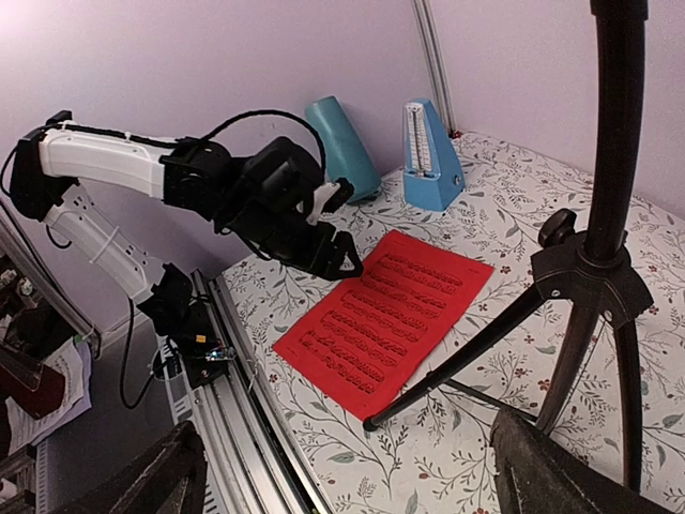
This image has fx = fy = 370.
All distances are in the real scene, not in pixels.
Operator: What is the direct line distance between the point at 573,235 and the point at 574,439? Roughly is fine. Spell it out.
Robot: Two hundred eighty-one millimetres
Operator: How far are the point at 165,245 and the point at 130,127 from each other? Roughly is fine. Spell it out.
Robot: Two hundred fifty-six millimetres
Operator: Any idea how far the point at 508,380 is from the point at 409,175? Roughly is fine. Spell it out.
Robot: Four hundred nineteen millimetres
